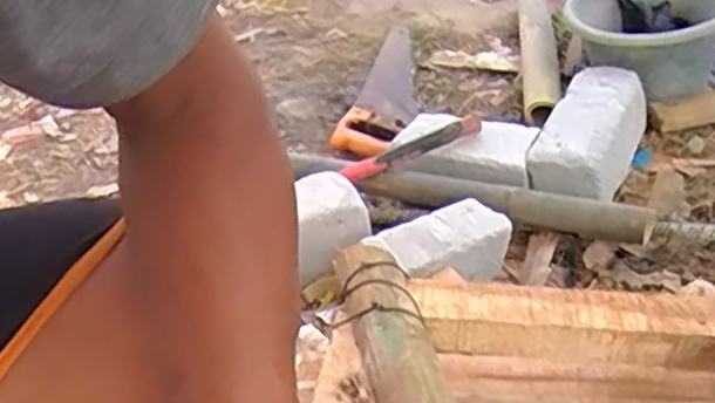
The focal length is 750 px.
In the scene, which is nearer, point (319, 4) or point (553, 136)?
point (553, 136)

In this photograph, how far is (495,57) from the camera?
1.425 metres

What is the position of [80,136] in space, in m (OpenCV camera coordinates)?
(-0.511, -0.120, 1.387)

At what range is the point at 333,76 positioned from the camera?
4.843ft

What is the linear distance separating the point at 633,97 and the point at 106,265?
0.924 m

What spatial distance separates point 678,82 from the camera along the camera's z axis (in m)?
1.164

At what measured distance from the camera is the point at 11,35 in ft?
0.853

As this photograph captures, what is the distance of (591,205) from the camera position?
899mm

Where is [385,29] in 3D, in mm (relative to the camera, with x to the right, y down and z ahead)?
(60, -372, 1631)

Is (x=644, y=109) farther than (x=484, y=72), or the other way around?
(x=484, y=72)

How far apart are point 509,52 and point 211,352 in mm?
1207

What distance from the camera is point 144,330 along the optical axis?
1.186 feet

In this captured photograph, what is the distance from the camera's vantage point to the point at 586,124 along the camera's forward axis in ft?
3.344

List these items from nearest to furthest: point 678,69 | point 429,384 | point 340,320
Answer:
point 429,384 < point 340,320 < point 678,69

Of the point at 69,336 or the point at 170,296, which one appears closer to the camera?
the point at 170,296

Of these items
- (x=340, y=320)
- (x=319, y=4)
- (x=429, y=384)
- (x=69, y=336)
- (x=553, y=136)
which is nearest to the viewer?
(x=69, y=336)

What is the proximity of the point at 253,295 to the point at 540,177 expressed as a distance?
0.733 metres

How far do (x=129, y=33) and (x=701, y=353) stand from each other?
507 millimetres

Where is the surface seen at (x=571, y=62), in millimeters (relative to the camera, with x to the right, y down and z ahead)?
(386, -251, 1359)

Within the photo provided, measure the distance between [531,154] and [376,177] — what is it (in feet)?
0.709

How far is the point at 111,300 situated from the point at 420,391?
0.743 feet

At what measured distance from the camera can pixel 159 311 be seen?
13.88 inches

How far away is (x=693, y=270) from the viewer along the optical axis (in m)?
0.913
